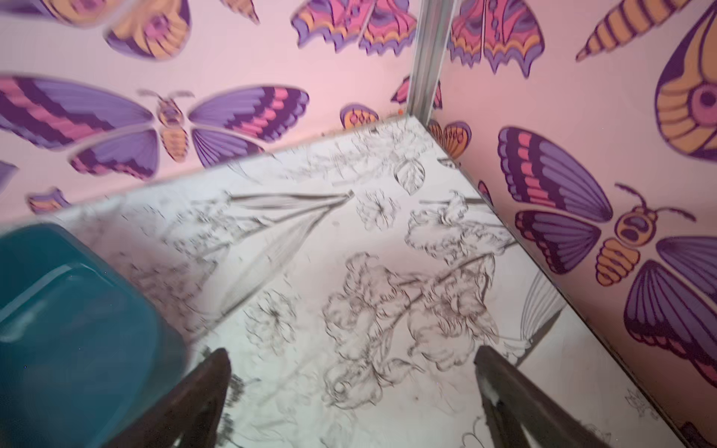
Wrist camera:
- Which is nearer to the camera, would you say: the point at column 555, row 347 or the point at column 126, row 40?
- the point at column 555, row 347
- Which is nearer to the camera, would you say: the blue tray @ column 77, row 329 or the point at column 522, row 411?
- the point at column 522, row 411
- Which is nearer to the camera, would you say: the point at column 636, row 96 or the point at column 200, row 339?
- the point at column 636, row 96
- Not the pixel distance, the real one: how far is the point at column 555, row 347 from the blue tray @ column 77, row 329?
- 18.9 in
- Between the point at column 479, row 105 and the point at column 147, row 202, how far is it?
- 18.9 in
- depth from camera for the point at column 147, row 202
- 13.8 in
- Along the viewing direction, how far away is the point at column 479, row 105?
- 13.7 in
